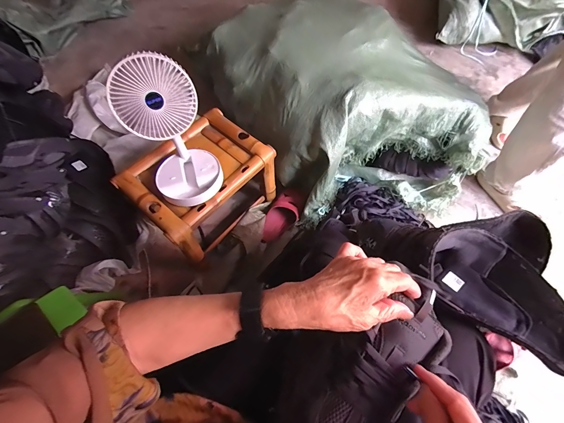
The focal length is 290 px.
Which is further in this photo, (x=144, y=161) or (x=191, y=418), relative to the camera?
(x=144, y=161)

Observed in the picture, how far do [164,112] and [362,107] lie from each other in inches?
19.12

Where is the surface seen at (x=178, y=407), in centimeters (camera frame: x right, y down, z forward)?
(-12.6, 24.0, 35.6)

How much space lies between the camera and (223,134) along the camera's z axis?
0.849 m

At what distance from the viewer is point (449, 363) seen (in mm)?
361

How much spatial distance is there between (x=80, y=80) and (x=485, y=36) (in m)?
2.066

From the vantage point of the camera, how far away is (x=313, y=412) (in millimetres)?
301

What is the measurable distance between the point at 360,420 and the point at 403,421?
87 millimetres

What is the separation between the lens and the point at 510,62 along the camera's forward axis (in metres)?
1.493

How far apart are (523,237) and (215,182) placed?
623 mm

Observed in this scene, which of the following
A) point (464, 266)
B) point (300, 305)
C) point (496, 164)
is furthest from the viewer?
point (496, 164)

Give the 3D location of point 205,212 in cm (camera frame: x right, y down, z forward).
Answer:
(-18.9, 0.2, 72.0)

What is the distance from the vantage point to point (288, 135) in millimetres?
844

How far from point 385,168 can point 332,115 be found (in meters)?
0.391

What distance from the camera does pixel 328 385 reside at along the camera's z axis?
31.4cm

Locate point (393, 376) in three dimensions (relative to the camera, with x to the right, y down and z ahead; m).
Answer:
(0.115, 0.171, 0.302)

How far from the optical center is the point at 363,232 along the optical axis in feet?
1.874

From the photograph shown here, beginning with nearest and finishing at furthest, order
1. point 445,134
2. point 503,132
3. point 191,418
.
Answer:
1. point 191,418
2. point 445,134
3. point 503,132

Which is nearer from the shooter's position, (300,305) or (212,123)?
(300,305)

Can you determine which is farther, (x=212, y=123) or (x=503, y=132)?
(x=503, y=132)

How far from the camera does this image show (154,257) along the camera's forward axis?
90.0cm

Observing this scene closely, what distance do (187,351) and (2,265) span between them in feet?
1.994

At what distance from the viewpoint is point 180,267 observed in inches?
34.83
